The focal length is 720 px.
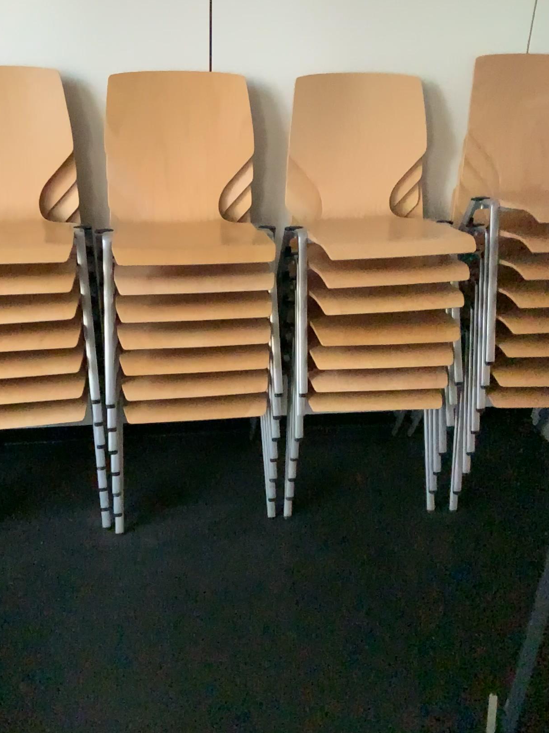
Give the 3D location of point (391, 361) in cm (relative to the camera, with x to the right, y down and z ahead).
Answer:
(33, -1, 206)

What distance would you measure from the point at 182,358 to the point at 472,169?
1.10 metres

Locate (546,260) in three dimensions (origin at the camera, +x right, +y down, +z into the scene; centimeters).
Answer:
(75, -29, 197)

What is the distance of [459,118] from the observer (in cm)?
227

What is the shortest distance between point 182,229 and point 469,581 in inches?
51.2

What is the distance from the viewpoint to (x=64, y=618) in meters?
1.92

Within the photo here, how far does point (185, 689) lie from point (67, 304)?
39.4 inches

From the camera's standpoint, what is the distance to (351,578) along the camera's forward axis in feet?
6.93

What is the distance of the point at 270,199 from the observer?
2.34 meters

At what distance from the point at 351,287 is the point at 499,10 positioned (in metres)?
1.03

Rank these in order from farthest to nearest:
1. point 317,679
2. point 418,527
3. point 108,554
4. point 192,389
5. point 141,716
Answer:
point 418,527 > point 108,554 > point 192,389 > point 317,679 > point 141,716

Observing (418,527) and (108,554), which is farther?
(418,527)

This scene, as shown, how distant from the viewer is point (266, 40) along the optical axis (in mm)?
2116

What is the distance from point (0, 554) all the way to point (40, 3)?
1592mm

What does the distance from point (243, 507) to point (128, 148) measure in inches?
46.7

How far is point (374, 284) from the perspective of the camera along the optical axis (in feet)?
6.35

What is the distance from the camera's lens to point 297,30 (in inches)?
83.3

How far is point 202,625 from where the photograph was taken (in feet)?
6.33

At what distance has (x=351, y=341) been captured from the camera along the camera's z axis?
201 cm

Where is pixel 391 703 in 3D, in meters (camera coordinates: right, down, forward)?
(0.28, 0.80, 1.75)

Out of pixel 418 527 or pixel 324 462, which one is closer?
pixel 418 527

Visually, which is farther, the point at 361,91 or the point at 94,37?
the point at 361,91

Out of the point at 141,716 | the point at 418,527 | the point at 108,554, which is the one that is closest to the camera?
the point at 141,716
